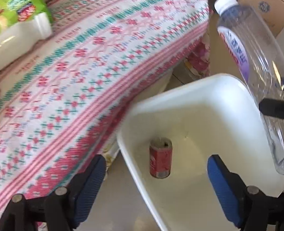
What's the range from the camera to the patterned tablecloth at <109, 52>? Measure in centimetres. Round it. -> Roughly 18 centimetres from the viewpoint.
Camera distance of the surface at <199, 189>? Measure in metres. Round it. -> Around 0.33 metres.
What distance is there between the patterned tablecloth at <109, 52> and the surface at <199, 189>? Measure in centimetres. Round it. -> Around 33 centimetres.
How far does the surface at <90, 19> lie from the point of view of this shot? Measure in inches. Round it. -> Roughly 8 inches from the viewpoint.
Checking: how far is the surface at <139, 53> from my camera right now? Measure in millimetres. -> It's 178 millimetres away.
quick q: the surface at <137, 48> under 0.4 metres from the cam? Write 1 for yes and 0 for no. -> 1
